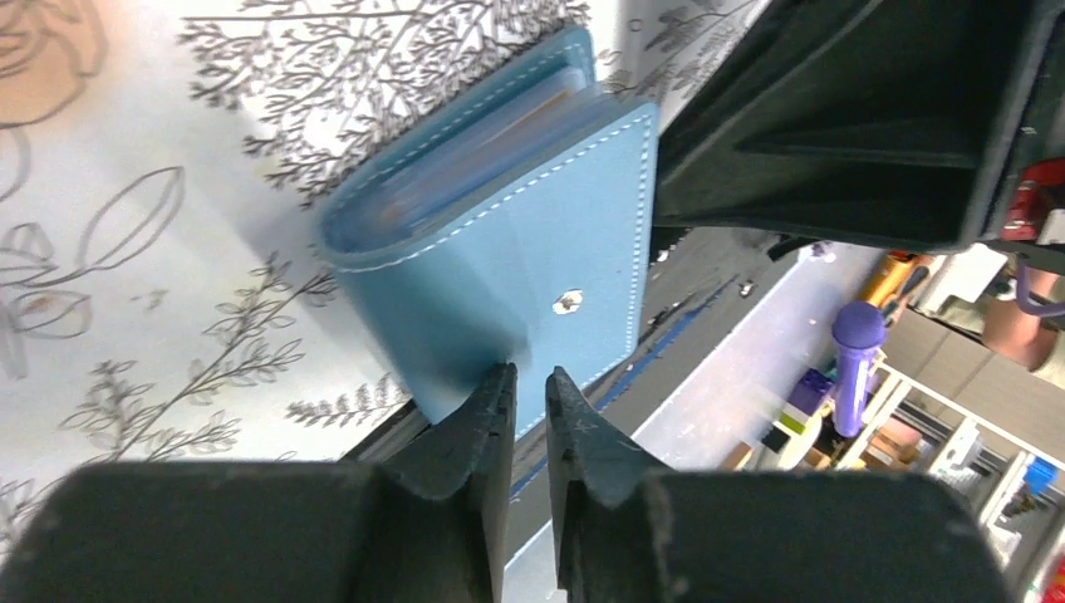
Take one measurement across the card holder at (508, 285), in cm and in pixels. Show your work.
Real span: about 7.7 cm
Opposite edges: (377, 344), (656, 148)
Span in the image = sqrt((656 - 377)^2 + (344 - 148)^2) = 341 px
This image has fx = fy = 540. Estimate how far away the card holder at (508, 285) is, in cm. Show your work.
Distance = focal length * real span / span in the image = 540 * 7.7 / 341 = 12.2 cm
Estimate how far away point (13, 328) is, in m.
0.080
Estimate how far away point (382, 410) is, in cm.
14.8
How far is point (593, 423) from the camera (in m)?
0.100
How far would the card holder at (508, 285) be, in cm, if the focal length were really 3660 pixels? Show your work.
Distance = focal length * real span / span in the image = 3660 * 7.7 / 341 = 82.6 cm
